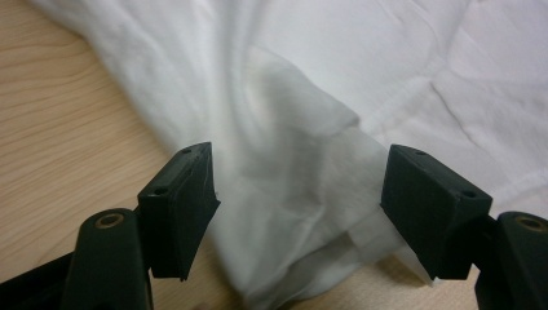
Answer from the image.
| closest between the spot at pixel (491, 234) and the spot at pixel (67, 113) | The spot at pixel (491, 234) |
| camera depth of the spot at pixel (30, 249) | 12.0 centimetres |
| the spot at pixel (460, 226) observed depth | 6.9 centimetres |
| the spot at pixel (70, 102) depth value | 15.4 centimetres |
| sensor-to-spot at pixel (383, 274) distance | 13.7 centimetres |
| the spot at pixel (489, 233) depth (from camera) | 6.8 centimetres |
